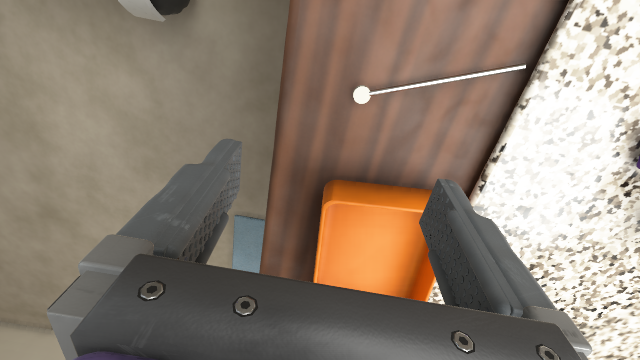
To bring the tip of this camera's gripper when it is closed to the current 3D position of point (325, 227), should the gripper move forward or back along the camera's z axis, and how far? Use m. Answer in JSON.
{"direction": "forward", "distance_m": 0.115}

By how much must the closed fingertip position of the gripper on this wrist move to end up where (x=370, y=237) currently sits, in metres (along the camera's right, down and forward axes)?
(0.037, 0.049, 0.119)

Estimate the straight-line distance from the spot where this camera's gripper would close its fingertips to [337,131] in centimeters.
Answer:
8.5

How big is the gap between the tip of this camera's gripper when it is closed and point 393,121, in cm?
9.4

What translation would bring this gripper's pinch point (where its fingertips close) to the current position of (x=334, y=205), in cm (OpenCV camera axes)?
(0.4, 2.0, 10.5)

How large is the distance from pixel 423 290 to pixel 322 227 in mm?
115

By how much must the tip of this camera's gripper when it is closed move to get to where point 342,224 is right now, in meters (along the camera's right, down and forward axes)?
(0.012, 0.037, 0.114)

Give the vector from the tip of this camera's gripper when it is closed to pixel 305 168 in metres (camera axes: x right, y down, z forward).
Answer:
(-0.019, -0.011, 0.092)

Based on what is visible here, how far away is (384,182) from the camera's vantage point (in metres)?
0.25

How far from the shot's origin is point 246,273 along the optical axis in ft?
0.21

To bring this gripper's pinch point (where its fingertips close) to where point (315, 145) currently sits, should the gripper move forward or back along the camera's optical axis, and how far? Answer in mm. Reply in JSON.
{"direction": "forward", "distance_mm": 82}

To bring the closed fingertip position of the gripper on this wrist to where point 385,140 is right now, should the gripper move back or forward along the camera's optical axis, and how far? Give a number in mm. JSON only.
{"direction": "forward", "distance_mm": 77}

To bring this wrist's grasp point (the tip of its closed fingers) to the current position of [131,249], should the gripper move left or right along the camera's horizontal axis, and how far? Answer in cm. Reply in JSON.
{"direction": "left", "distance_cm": 5.4}

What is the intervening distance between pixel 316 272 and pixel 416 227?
94 millimetres

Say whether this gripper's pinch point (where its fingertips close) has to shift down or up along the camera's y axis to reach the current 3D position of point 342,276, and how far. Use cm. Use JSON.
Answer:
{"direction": "down", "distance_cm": 9.2}

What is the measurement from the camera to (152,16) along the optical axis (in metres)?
0.64

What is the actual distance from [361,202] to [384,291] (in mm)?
134

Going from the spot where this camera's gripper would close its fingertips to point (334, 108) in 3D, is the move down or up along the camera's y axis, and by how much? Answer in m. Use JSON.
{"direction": "up", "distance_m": 0.054}

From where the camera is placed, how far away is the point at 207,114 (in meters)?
1.00

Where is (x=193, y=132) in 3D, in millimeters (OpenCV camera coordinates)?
(-430, -162, 1039)
